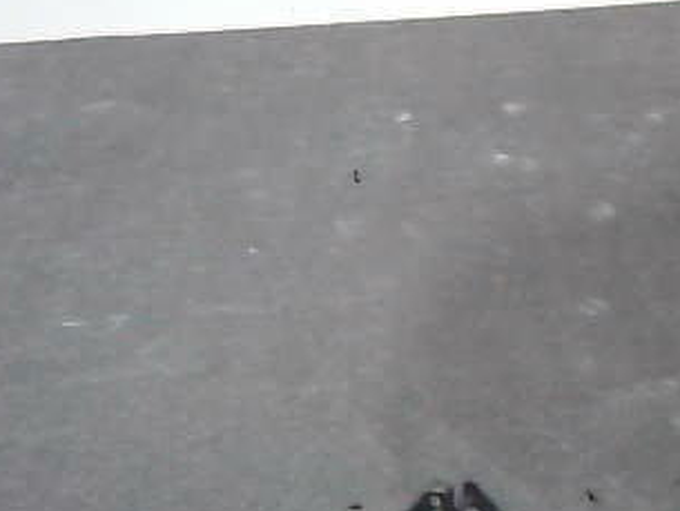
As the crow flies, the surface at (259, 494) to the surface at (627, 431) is 0.121 m.
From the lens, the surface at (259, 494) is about 0.319 m away.
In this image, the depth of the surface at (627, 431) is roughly 0.325 m.
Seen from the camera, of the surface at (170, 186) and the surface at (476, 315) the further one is the surface at (170, 186).
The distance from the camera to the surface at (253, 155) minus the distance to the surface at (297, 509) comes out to 0.250 m.
